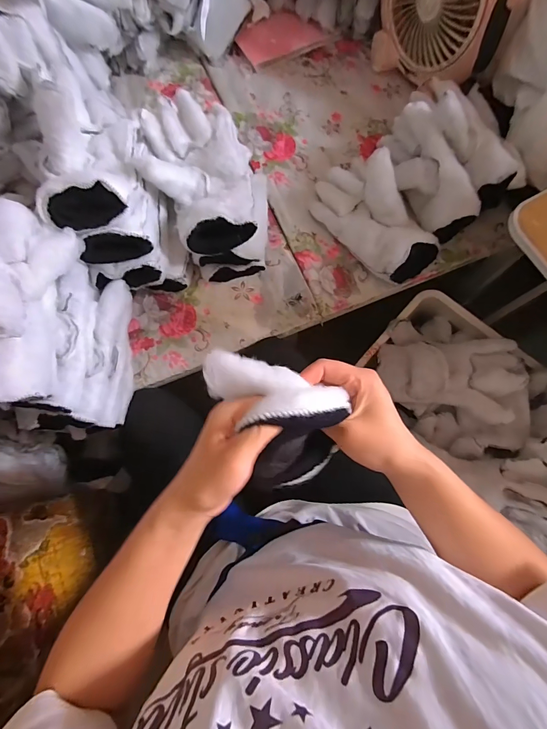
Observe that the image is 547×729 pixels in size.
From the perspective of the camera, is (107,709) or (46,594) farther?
(46,594)

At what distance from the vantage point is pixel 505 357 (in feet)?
1.865

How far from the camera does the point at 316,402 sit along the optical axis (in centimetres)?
26.3

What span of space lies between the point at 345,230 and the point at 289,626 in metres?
0.557

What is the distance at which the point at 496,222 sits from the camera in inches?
24.60

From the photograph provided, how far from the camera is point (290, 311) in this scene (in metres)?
0.603

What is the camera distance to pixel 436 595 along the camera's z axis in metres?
0.248

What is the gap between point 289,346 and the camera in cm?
84.6

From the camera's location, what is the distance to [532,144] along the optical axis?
1.764 feet

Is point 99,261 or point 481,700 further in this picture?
point 99,261

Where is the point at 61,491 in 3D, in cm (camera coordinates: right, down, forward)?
(-35.3, 21.2, 58.0)

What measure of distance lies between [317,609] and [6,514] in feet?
1.383

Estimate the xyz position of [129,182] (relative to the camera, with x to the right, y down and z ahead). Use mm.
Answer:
(-186, -236, 451)

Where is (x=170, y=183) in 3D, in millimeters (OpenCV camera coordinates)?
(-147, -259, 498)

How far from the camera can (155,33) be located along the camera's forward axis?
0.650 m

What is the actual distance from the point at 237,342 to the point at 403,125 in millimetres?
464

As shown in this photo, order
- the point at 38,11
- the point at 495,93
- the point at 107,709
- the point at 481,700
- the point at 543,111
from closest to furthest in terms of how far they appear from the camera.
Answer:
the point at 481,700 → the point at 107,709 → the point at 38,11 → the point at 543,111 → the point at 495,93

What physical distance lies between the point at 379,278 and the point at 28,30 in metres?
0.586

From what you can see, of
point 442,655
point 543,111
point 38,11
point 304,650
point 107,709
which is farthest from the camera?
point 543,111

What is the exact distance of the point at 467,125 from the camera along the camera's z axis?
1.750 feet

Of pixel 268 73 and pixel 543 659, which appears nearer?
pixel 543 659

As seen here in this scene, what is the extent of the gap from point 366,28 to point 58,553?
1101mm

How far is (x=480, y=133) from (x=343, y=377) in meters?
0.520
